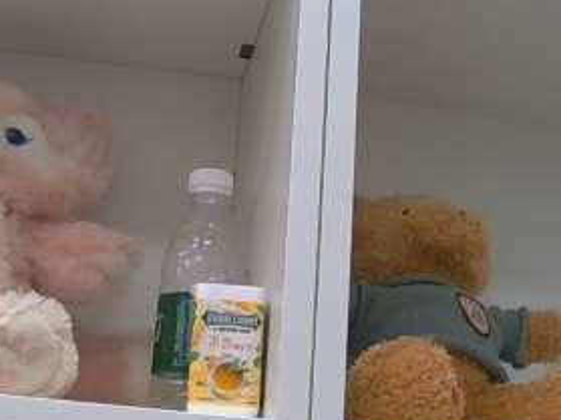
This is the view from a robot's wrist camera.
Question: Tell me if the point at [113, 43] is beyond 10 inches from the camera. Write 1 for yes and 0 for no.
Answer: 1

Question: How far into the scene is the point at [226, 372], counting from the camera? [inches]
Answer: 17.7 inches

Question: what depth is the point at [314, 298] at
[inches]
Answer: 17.5 inches

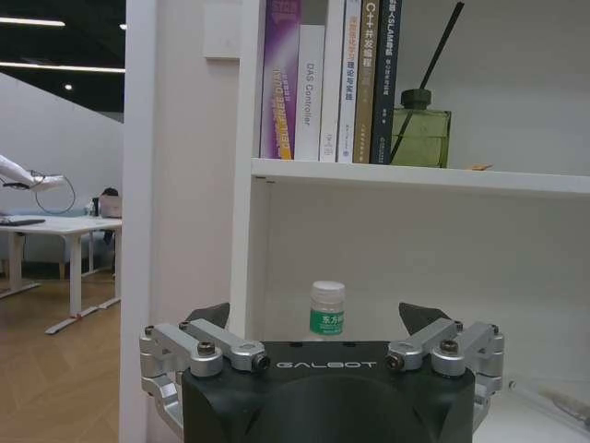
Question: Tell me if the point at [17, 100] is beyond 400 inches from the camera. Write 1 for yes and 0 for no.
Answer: 0

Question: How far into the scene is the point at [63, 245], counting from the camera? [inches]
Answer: 150.0 inches

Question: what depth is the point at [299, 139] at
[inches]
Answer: 17.6 inches

